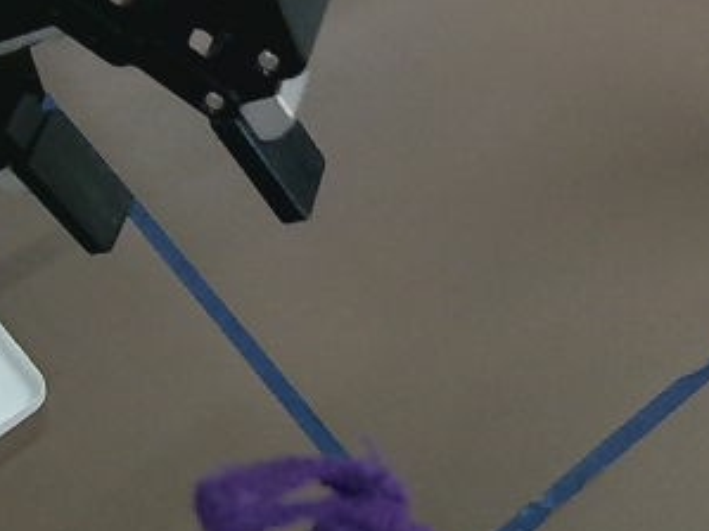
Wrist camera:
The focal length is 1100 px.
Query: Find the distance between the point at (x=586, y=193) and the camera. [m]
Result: Approx. 0.613 m
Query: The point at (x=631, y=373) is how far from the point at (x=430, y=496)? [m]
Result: Approx. 0.121 m
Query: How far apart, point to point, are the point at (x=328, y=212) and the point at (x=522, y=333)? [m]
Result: Approx. 0.122 m
